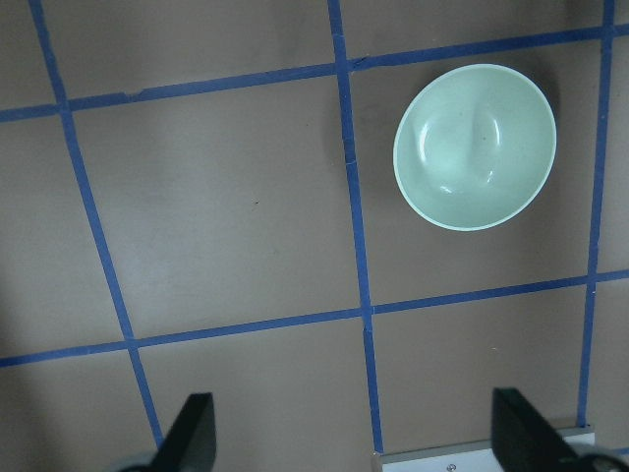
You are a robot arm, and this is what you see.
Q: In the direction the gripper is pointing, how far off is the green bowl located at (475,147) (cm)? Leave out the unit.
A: 27.6
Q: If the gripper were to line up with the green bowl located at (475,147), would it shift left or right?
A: right
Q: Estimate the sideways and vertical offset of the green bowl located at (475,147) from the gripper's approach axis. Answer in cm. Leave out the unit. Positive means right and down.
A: [13.4, -11.0]
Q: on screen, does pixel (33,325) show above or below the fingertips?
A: above
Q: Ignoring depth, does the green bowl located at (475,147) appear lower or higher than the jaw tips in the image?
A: higher
